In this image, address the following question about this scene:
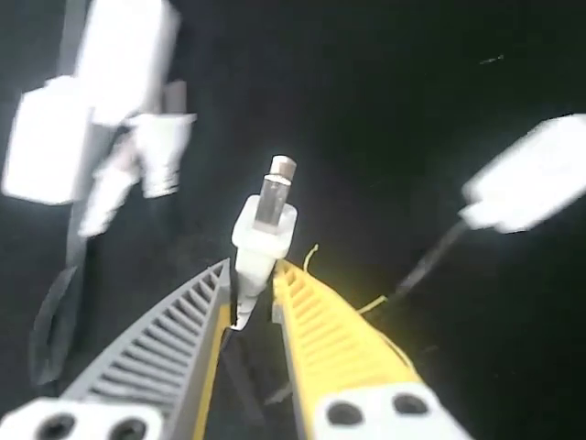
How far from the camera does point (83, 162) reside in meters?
0.199

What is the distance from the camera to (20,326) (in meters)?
0.225

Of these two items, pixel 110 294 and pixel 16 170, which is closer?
pixel 16 170

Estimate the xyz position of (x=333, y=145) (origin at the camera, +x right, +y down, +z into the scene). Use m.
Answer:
(0.025, -0.034, 0.204)

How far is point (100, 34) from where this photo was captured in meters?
0.190

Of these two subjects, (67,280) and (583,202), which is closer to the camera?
(583,202)

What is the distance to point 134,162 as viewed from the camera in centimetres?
19.8

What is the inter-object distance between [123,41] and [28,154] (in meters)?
0.068

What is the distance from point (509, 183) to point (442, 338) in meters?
0.079

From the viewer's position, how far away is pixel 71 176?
0.645 feet

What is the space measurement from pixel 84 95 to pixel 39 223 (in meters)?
0.075

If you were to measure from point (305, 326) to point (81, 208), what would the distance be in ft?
0.480

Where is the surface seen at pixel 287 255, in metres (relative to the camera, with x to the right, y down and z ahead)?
(0.003, 0.020, 0.208)

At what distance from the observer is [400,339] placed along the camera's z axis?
0.673 feet

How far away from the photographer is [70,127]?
0.195 metres

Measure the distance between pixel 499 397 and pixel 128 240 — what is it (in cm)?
19.9

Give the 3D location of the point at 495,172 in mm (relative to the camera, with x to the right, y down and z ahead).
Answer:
(100, -20, 196)

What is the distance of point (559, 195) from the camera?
180 mm

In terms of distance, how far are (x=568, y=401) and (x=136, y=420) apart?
21.4 centimetres

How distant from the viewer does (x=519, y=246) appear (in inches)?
7.77
